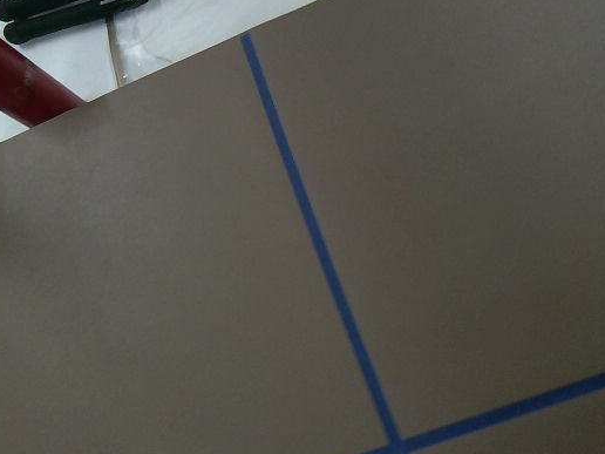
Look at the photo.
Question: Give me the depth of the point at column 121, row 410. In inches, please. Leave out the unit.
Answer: 18.3

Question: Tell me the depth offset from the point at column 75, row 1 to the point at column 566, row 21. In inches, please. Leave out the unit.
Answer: -8.4

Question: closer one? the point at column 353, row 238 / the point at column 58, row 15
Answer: point at column 353, row 238

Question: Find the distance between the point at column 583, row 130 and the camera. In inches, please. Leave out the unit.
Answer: 16.9

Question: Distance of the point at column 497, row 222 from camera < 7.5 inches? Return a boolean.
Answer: false

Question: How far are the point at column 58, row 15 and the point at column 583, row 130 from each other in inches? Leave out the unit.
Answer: 23.8

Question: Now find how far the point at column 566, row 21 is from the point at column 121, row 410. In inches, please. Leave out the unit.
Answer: 19.6

